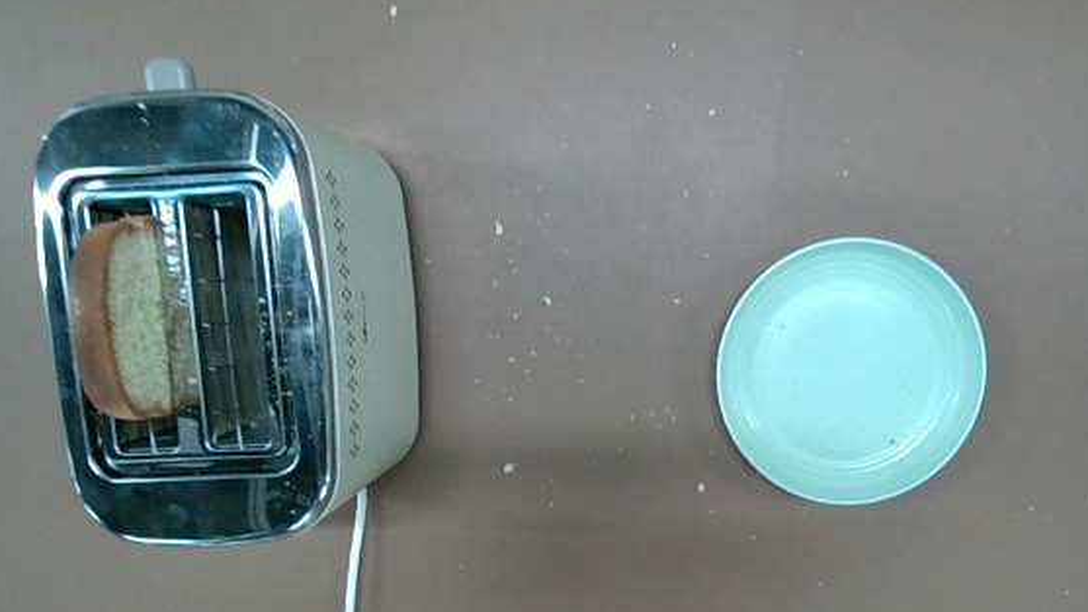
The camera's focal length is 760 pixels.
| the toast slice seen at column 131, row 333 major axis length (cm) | 9.9 |
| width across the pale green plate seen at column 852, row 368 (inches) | 7.8 |
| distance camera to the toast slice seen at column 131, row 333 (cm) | 37.4 |
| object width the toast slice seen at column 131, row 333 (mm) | 57 |
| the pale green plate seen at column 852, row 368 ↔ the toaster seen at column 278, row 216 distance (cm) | 40.5 |
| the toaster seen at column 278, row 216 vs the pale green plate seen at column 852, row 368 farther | pale green plate |
